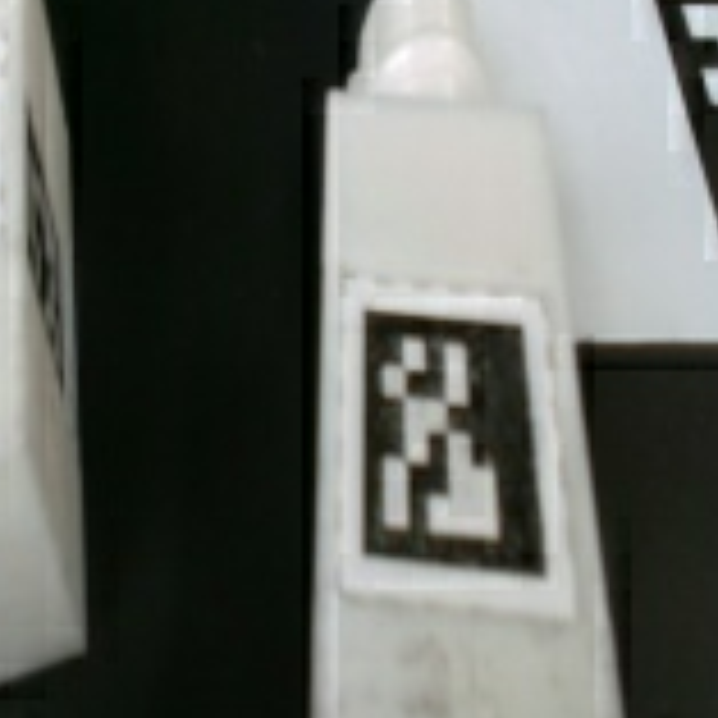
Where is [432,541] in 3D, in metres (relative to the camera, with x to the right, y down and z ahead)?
(0.008, 0.011, 0.078)

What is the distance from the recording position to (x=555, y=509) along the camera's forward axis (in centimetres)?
8.0

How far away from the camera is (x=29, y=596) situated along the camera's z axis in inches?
3.61

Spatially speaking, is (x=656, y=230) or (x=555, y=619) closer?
(x=555, y=619)

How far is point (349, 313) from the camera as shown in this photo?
0.292 ft

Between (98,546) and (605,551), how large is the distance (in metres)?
0.078

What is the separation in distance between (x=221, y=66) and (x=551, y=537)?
96 mm

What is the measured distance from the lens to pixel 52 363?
0.100 meters

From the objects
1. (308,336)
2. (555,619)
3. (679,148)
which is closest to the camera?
(555,619)

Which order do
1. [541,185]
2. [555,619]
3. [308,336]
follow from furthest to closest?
[308,336] → [541,185] → [555,619]

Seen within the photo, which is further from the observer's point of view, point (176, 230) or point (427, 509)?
point (176, 230)

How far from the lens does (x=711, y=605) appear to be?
0.111 metres

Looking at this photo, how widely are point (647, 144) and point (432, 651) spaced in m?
0.098

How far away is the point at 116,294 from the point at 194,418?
0.021 m

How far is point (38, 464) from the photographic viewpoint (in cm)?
8.4

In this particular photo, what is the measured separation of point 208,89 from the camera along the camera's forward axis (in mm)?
146

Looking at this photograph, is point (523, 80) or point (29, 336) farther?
point (523, 80)

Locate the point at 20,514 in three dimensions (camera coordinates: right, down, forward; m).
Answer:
(-0.040, 0.010, 0.084)

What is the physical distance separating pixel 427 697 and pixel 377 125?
4.8cm

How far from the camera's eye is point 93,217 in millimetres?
131

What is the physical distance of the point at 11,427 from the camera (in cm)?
7.9

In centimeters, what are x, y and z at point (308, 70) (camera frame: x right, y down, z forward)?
(-1.0, -3.3, 15.0)

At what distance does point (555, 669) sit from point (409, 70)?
0.206 feet
